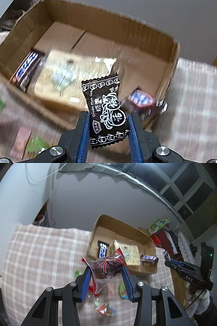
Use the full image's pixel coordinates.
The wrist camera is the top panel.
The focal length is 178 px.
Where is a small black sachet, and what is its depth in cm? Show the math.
Pixel: (106, 113)
Endpoints: (98, 77), (111, 144)
Size in pixels = sqrt((111 - 98)^2 + (144 - 77)^2) = 68 px
True size ≈ 4.8 cm
Distance from the camera = focal length * true size / size in pixels = 178 * 4.8 / 68 = 12.6 cm
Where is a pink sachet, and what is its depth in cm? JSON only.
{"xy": [21, 141], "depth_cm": 24.1}
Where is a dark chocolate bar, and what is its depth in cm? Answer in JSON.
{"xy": [27, 69], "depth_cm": 27.0}
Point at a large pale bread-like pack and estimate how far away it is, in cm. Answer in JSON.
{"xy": [65, 75], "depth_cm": 24.6}
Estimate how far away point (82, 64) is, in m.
0.248
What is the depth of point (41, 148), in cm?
22.0
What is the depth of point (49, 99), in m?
0.234
